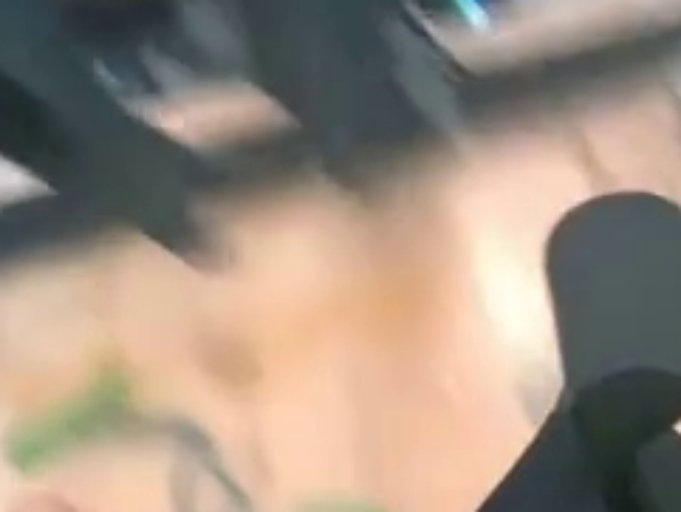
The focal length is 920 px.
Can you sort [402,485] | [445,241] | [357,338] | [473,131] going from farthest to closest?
[473,131], [445,241], [357,338], [402,485]

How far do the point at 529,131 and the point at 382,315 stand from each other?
218 millimetres

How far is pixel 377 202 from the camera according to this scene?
669 mm

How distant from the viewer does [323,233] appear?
0.66 m

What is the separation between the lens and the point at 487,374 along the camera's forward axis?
49.7 cm

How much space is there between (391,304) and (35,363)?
232 millimetres

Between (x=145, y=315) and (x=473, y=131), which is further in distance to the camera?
(x=473, y=131)

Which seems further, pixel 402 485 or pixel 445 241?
pixel 445 241

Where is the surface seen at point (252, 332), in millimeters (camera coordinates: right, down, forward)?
(-51, 48, 584)

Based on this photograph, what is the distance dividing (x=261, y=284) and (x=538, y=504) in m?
0.55

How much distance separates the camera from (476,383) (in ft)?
1.62

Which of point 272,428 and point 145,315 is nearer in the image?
point 272,428

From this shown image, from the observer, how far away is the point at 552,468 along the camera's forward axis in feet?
0.28

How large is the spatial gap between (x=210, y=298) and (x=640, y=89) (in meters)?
0.36

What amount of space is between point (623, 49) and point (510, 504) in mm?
705

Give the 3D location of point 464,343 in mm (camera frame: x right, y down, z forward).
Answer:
(72, 50, 522)

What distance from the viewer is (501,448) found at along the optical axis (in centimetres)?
45.2

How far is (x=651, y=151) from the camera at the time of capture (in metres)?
0.63

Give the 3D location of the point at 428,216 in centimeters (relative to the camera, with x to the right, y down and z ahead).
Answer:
(6.2, -2.7, 63.7)

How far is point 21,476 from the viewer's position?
0.54 meters

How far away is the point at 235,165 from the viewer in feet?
2.39

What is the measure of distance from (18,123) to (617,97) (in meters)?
0.58

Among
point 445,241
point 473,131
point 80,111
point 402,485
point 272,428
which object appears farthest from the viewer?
point 473,131
